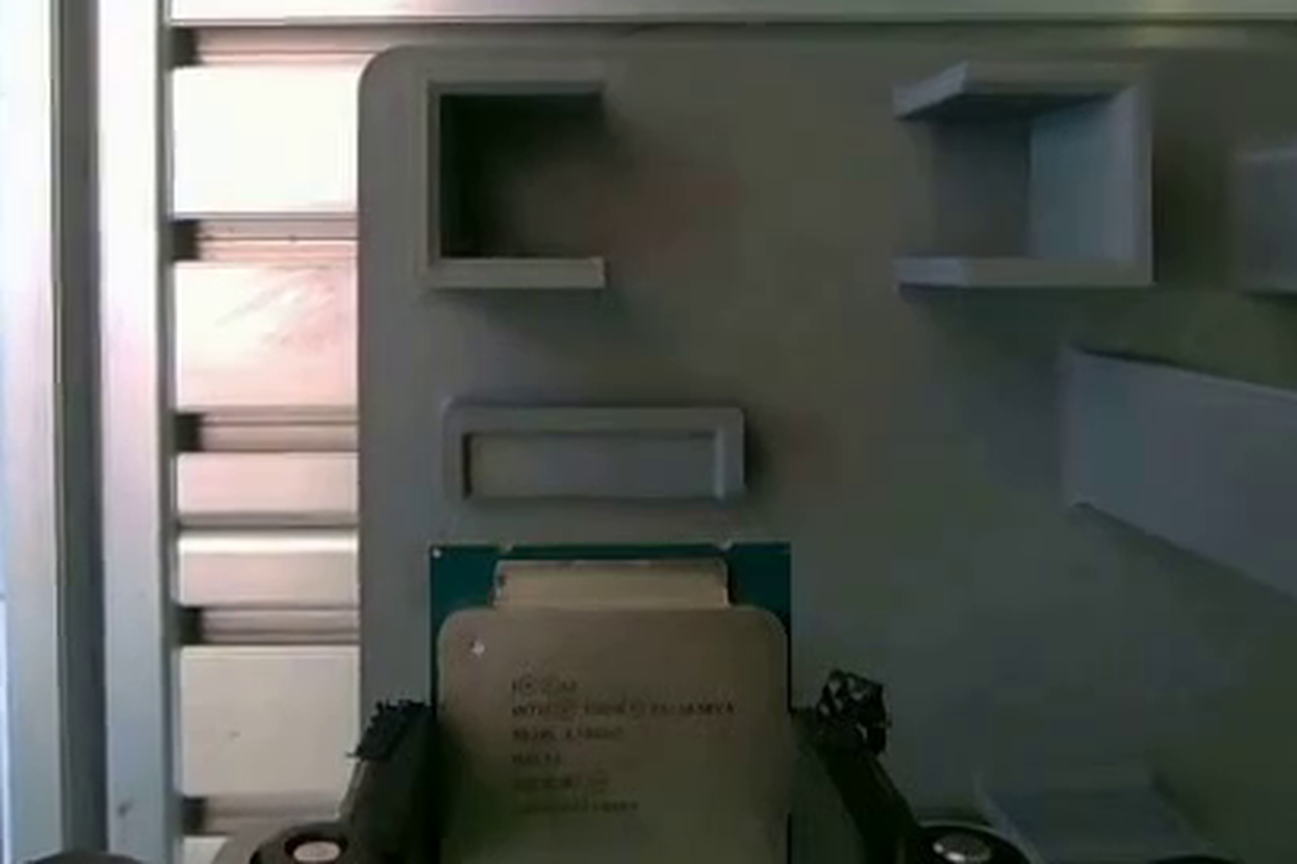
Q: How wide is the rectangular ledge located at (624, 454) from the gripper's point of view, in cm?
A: About 1.7 cm, judging by the image.
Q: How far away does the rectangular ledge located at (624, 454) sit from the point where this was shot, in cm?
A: Looks like 24.0 cm.
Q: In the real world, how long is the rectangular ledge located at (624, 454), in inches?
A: 2.2 in or so.
